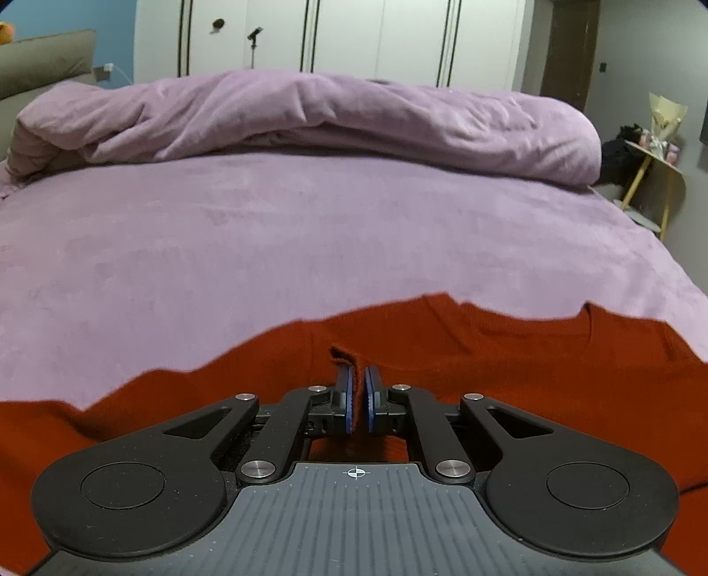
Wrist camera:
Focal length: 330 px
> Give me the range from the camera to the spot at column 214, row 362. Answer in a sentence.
The spot at column 214, row 362 appears at a camera distance of 20.1 centimetres.
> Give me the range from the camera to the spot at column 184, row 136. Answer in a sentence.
The spot at column 184, row 136 appears at a camera distance of 56.6 centimetres.
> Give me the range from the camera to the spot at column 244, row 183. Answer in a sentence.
The spot at column 244, row 183 appears at a camera distance of 46.1 centimetres.
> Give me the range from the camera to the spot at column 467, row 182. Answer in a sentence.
The spot at column 467, row 182 appears at a camera distance of 54.8 centimetres.
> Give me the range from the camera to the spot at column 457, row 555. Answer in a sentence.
The spot at column 457, row 555 appears at a camera distance of 3.8 centimetres.
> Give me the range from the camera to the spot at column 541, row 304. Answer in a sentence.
The spot at column 541, row 304 appears at a camera distance of 28.0 centimetres.
